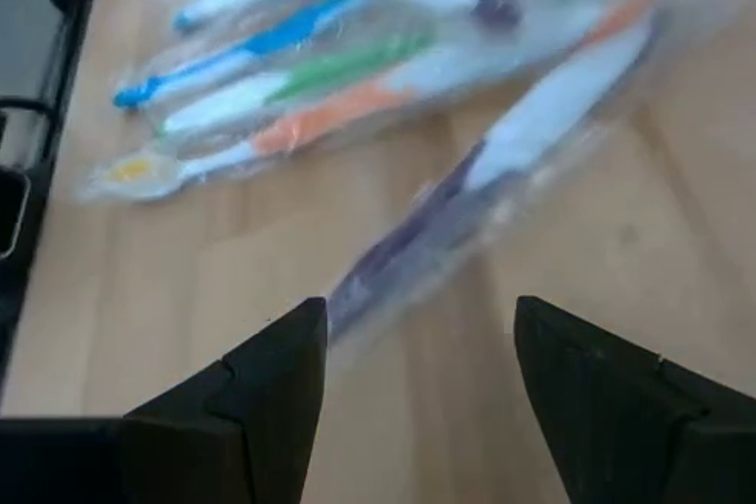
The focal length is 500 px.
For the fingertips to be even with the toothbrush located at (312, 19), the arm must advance 9.0 cm.
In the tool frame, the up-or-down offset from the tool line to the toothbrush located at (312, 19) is 6.4 cm up.
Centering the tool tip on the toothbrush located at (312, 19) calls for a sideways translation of 3.1 cm to the left.
